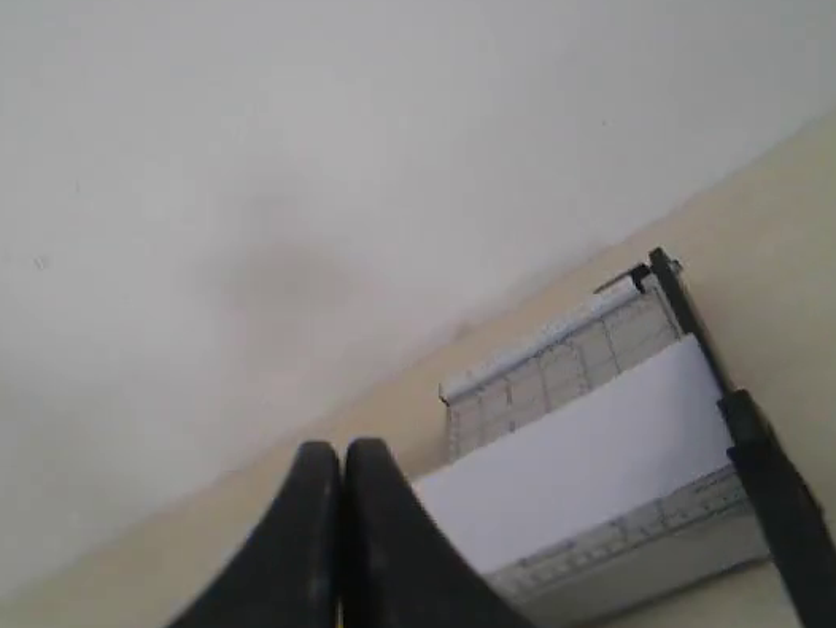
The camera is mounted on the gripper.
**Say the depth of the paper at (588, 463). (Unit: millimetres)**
441 mm

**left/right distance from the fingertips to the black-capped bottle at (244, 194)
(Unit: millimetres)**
no black-capped bottle visible

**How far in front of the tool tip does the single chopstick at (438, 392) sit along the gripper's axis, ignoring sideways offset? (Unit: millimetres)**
can't see any single chopstick

